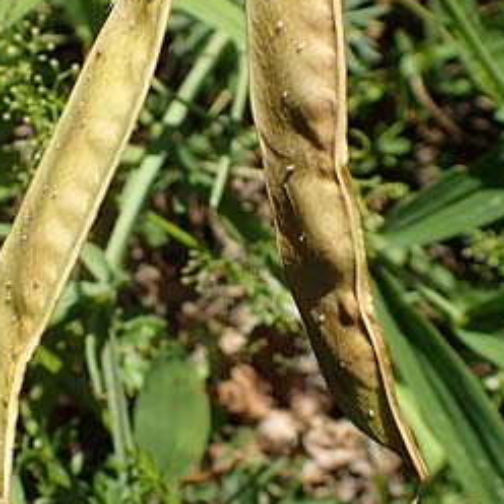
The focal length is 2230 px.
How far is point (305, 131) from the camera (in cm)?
21.6
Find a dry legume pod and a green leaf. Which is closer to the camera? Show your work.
Dry legume pod: at (311, 114), depth ≈ 21.6 cm
Green leaf: at (173, 417), depth ≈ 28.9 cm
Comparison: 21.6 < 28.9
Closer to the camera: dry legume pod
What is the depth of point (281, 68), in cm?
21.9
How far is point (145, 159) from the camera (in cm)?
30.4
